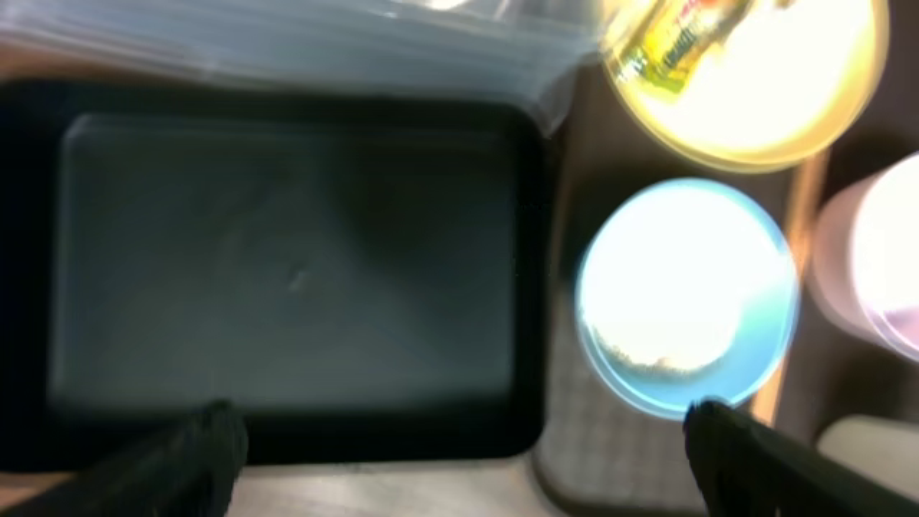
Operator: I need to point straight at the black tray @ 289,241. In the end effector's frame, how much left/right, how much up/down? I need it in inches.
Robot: 3.8 inches left, 1.3 inches down.
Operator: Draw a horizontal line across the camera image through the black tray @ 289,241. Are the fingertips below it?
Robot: Yes.
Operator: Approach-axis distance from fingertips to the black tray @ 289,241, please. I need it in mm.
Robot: ~167 millimeters.
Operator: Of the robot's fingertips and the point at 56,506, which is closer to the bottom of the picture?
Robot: The point at 56,506.
